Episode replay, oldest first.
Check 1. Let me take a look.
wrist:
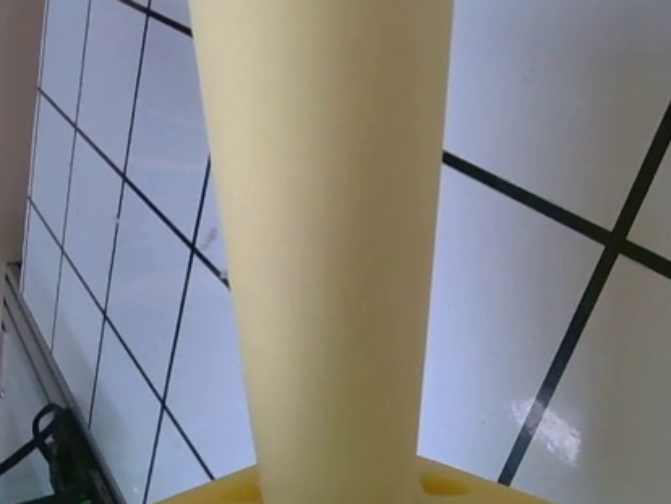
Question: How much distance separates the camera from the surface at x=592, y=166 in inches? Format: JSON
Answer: {"result_in": 6}

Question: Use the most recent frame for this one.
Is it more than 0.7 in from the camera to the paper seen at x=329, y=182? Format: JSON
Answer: {"result": true}

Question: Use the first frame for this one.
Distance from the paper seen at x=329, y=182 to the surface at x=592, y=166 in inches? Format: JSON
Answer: {"result_in": 5}

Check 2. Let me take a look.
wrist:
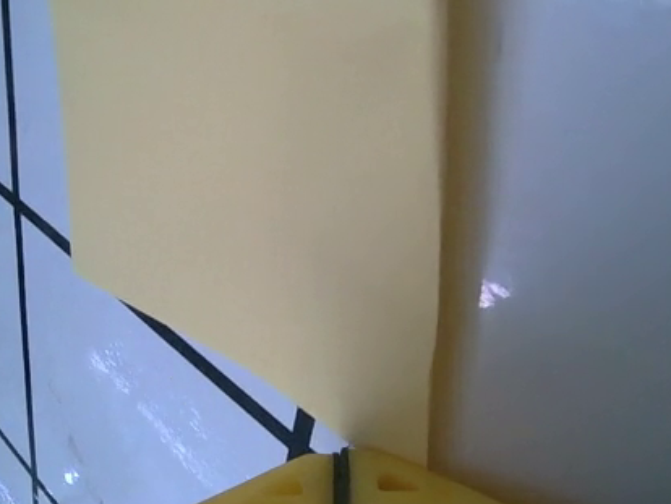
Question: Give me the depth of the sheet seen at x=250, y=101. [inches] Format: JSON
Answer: {"result_in": 4}

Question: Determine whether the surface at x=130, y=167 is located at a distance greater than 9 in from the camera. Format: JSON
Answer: {"result": false}

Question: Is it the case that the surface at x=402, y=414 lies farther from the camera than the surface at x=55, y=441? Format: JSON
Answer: {"result": false}

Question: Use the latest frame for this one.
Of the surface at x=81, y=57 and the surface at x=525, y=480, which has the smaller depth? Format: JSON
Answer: {"result": "surface at x=525, y=480"}

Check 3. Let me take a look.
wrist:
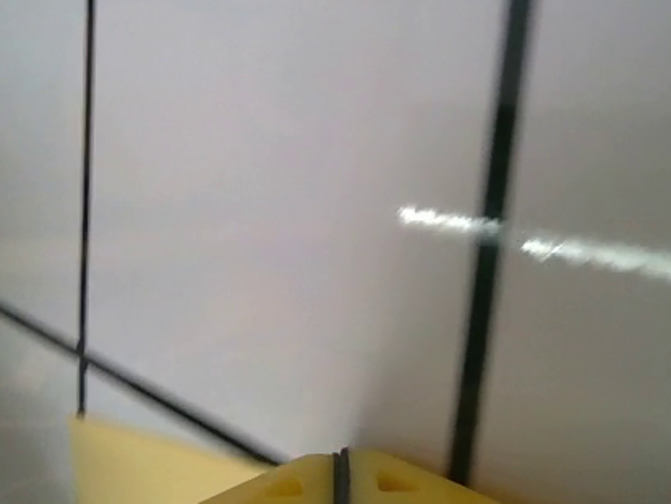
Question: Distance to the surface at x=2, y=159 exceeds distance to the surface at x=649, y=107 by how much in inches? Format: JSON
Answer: {"result_in": 4}

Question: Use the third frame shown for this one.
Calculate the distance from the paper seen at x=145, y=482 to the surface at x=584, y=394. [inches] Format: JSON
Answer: {"result_in": 4}

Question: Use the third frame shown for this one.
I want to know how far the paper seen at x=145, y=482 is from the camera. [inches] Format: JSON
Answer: {"result_in": 5}

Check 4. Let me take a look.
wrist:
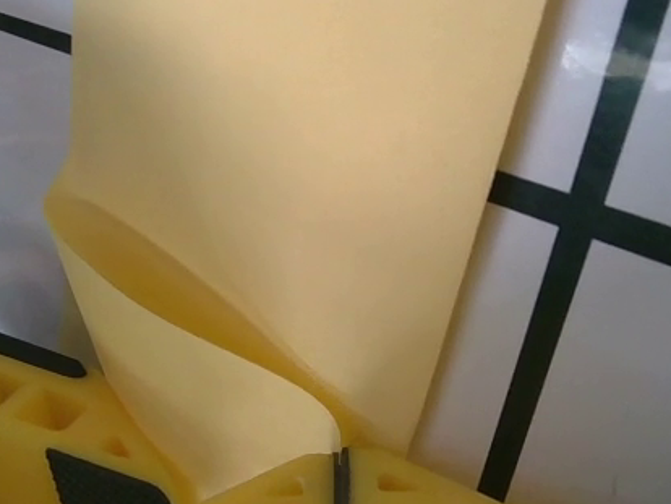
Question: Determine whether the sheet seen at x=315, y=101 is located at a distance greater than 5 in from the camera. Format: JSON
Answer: {"result": false}

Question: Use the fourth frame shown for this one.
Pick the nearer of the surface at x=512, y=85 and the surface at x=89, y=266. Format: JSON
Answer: {"result": "surface at x=512, y=85"}

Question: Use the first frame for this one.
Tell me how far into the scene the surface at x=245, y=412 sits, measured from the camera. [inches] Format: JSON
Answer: {"result_in": 12}

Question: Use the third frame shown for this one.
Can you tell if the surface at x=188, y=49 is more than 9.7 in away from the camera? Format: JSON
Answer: {"result": false}

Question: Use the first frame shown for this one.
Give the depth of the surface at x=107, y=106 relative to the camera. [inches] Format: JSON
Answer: {"result_in": 16}

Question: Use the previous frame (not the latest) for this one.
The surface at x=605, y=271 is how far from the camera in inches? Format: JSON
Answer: {"result_in": 3}

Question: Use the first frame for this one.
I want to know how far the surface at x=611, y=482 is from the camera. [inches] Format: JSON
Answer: {"result_in": 6}

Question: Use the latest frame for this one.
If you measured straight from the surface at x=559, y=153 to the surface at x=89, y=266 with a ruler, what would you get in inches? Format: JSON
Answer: {"result_in": 3}

